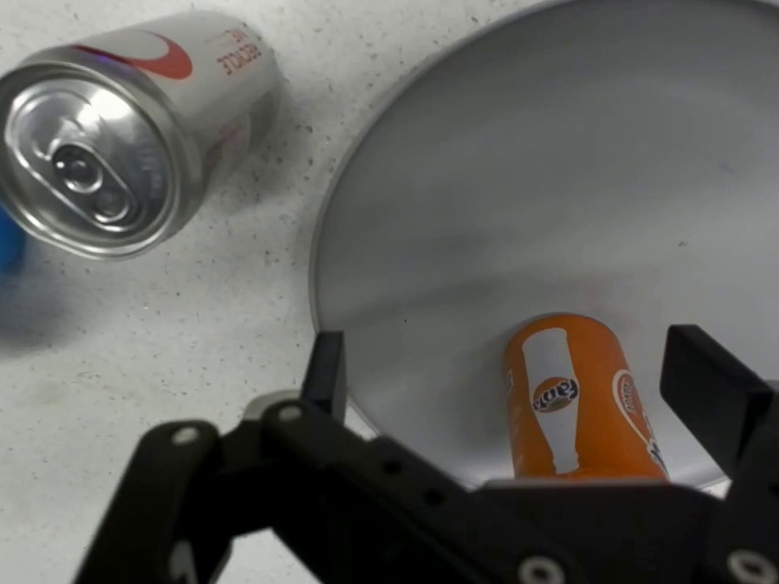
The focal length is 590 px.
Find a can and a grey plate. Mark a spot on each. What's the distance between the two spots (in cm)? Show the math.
Can: at (122, 120), depth: about 14.8 cm
Grey plate: at (631, 169), depth: about 24.6 cm
Difference in the image plane: about 16.7 cm
Depth difference = 24.6 - 14.8 = 9.8 cm
Distance = sqrt(difference in the image plane^2 + depth difference^2) = sqrt(16.7^2 + 9.8^2) = 19.4 cm
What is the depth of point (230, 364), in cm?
32.3
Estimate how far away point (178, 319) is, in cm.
31.0
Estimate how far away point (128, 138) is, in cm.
15.0
